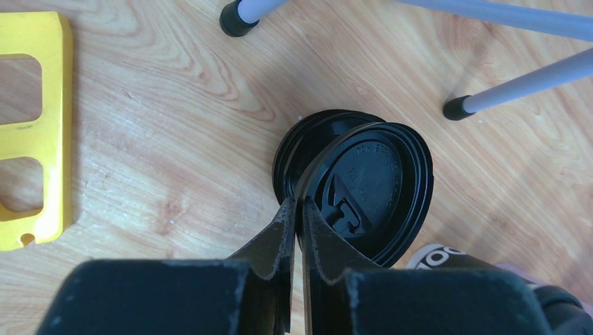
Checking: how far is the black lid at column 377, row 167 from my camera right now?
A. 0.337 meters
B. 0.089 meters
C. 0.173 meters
C
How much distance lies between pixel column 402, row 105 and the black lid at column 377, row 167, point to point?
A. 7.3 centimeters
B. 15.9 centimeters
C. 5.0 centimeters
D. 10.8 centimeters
D
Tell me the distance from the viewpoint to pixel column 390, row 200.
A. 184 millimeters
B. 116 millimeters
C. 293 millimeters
A
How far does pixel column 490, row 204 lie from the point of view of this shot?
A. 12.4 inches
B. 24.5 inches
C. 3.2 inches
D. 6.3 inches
A
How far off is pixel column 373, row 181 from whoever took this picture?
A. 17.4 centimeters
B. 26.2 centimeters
A
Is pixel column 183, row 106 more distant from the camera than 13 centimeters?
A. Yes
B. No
A
